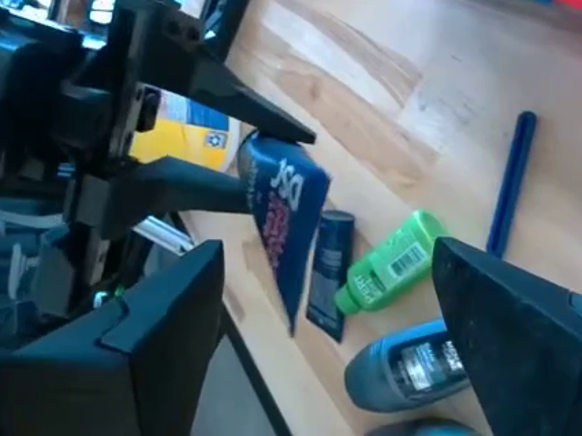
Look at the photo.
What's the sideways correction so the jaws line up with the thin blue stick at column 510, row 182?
right 117 millimetres
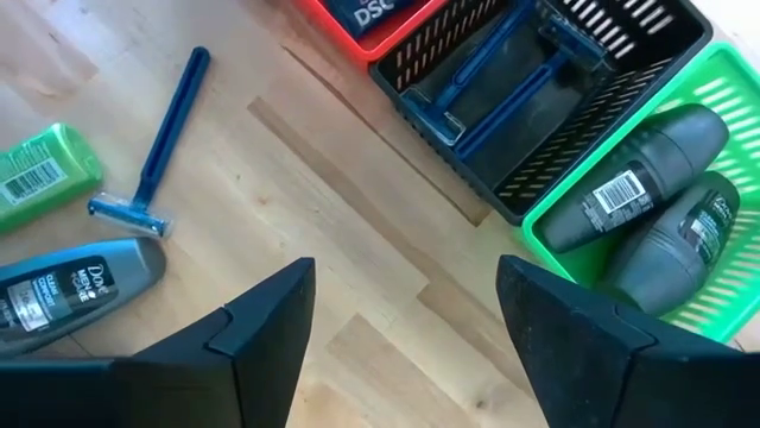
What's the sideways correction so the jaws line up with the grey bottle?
left 167 millimetres
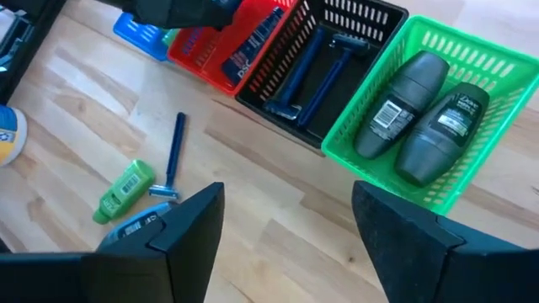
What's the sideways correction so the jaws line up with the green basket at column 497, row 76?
right 192 millimetres
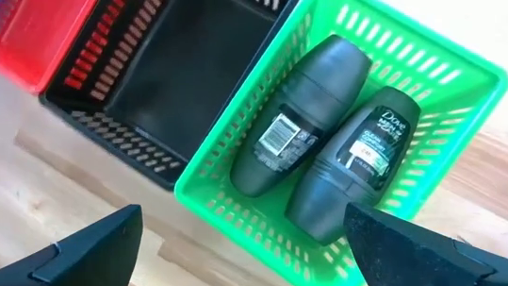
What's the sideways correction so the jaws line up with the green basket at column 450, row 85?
right 121 millimetres
